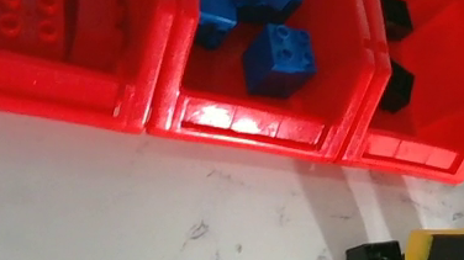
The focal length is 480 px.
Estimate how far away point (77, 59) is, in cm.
25.5
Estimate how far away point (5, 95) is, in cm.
21.7
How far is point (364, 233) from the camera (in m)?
0.341
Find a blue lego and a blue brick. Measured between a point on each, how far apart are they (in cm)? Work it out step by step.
Blue lego: at (280, 58), depth ≈ 29.9 cm
Blue brick: at (217, 9), depth ≈ 29.6 cm
Offset across the image ≈ 4.9 cm
Depth offset = 29.9 - 29.6 = 0.3 cm
Straight-line distance = √(offset across the image² + depth offset²) = √(4.9² + 0.3²) = 4.9 cm
